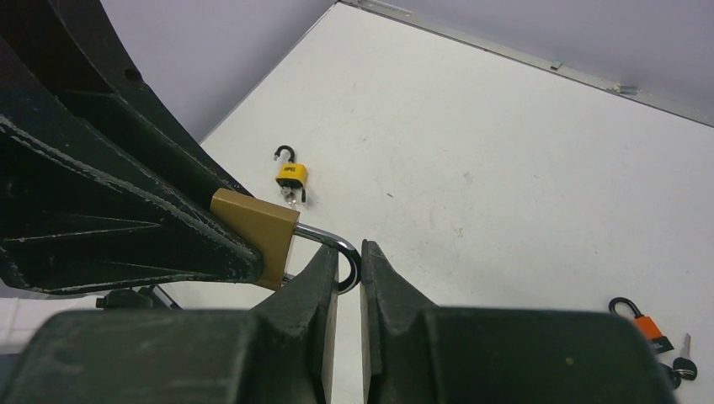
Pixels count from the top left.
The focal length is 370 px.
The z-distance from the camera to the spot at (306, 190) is 63.9 centimeters.
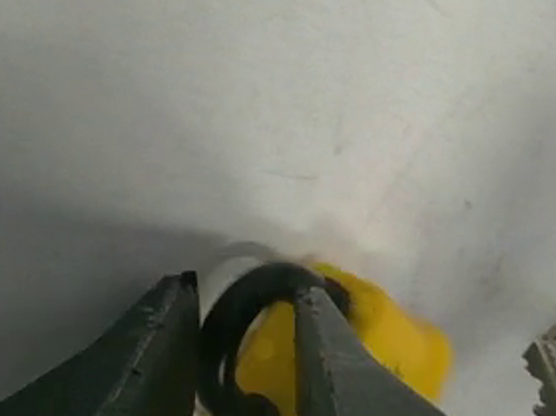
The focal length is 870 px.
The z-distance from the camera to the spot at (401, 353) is 17.5 centimeters.
